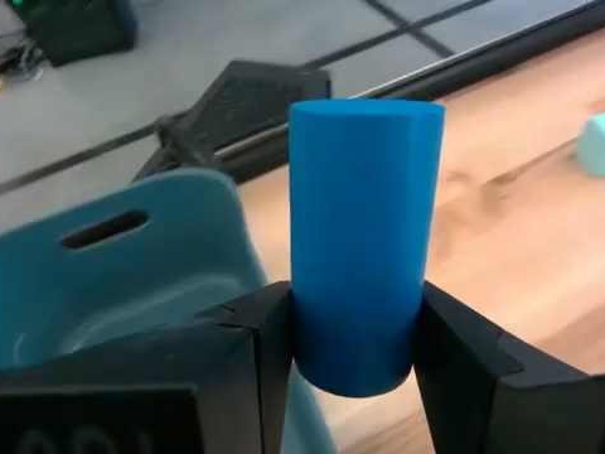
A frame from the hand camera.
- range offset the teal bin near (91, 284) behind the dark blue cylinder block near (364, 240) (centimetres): 16
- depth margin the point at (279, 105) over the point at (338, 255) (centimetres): 74
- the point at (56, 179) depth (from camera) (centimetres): 166
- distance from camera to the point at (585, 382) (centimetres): 4
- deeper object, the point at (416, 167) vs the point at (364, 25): point at (364, 25)
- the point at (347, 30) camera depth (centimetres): 201
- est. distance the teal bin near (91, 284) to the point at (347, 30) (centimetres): 206
